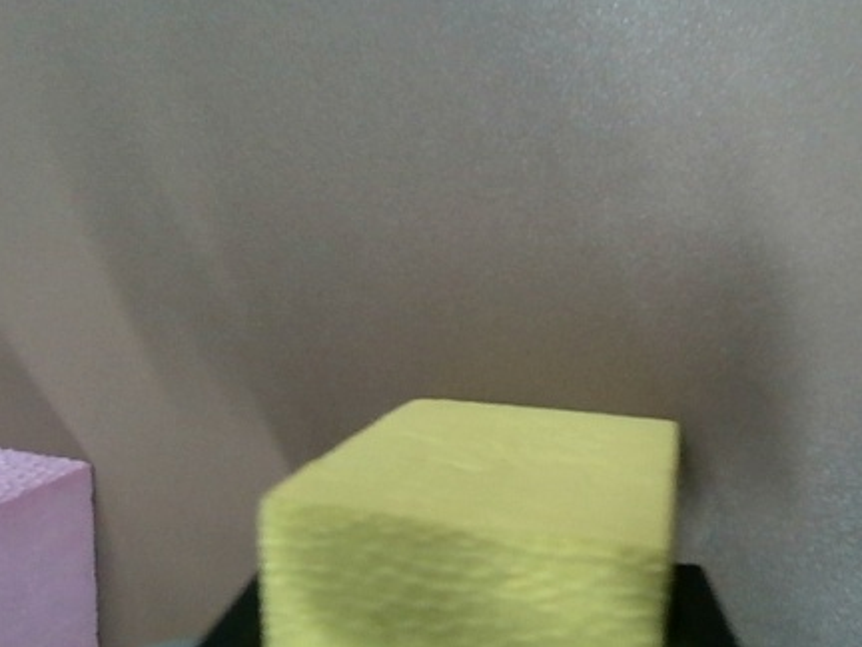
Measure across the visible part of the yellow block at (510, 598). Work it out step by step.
Real span ~ 5.7 cm
Edge pixels: (262, 598), (663, 598)
Apparent span = 663 - 262 = 401 px
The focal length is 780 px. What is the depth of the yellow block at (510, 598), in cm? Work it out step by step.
Distance from the camera = focal length * real span / apparent span = 780 * 5.7 / 401 = 11.1 cm
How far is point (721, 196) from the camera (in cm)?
15.2
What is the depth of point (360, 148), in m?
0.17
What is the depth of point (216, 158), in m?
0.17
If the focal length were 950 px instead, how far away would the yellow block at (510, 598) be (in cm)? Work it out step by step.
Distance from the camera = focal length * real span / apparent span = 950 * 5.7 / 401 = 13.5 cm
